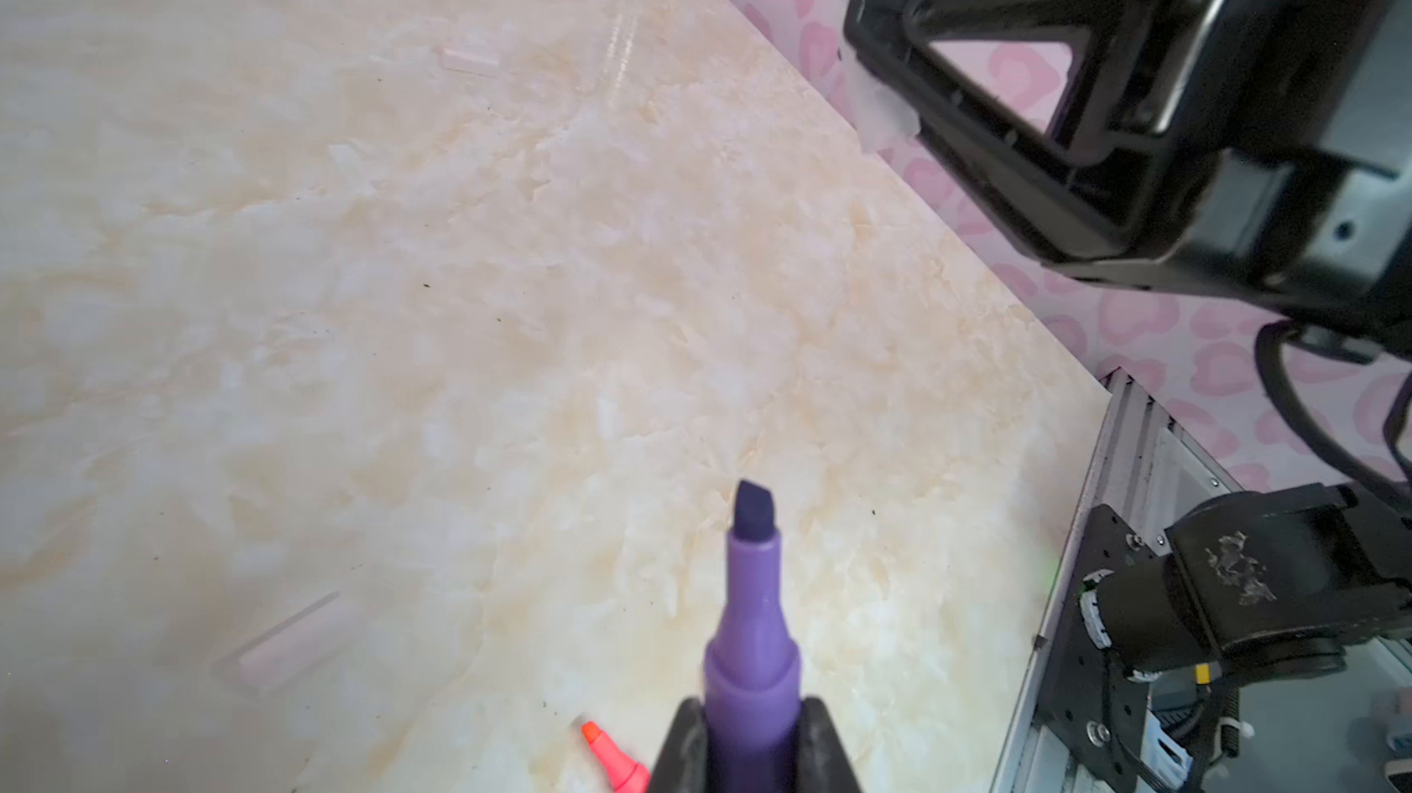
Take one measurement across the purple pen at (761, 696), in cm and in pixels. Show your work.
Real span ~ 1.4 cm
Endpoints: (704, 696), (799, 696)
Apparent span = 799 - 704 = 95 px
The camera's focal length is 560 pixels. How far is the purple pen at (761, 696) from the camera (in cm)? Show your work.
Distance from the camera = focal length * real span / apparent span = 560 * 1.4 / 95 = 8.3 cm
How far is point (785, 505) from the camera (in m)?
0.337
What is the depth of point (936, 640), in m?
0.337
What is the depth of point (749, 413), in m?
0.359
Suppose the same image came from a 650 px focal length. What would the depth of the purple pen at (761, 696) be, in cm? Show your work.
Distance from the camera = focal length * real span / apparent span = 650 * 1.4 / 95 = 9.6 cm
